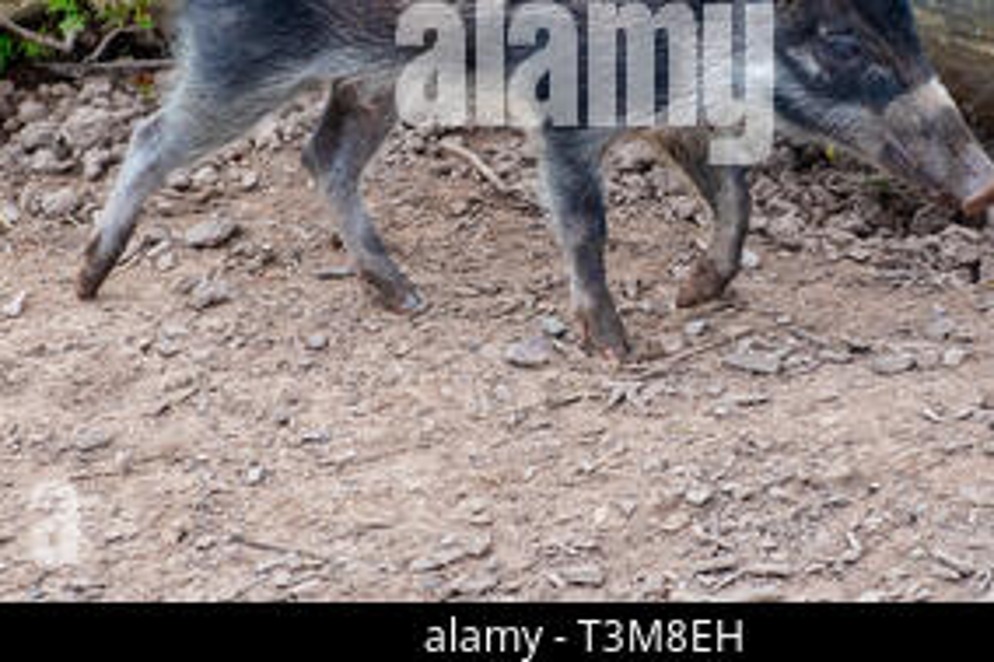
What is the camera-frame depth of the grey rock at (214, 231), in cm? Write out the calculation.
Opposite edges: (185, 237), (242, 229)
Physical span parallel to the image plane ≈ 16.8 cm
Span in pixels = √((242 - 185)² + (237 - 229)²) = 58 px
Focal length ≈ 1760 px
Depth = focal length · physical span / span in pixels = 1760 · 16.8 / 58 = 509.8 cm
